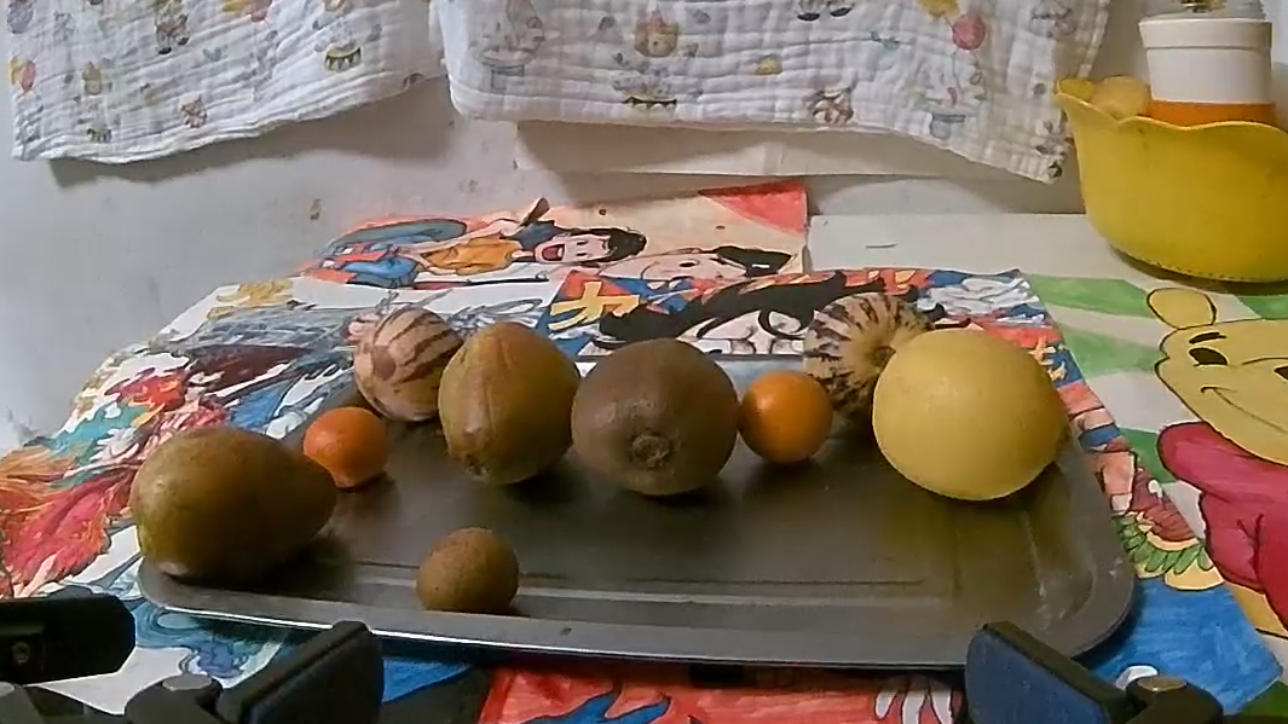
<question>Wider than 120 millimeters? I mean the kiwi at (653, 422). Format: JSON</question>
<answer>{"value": false}</answer>
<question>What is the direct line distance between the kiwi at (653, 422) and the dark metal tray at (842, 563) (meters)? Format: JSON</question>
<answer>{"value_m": 0.074}</answer>
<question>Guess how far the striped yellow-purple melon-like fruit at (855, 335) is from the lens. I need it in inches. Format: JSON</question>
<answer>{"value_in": 12.5}</answer>
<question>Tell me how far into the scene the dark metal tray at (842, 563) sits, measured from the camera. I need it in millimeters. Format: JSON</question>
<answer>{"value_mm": 263}</answer>
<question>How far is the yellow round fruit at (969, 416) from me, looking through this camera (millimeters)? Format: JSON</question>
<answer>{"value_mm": 260}</answer>
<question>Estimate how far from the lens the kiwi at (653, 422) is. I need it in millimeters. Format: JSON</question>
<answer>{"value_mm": 287}</answer>
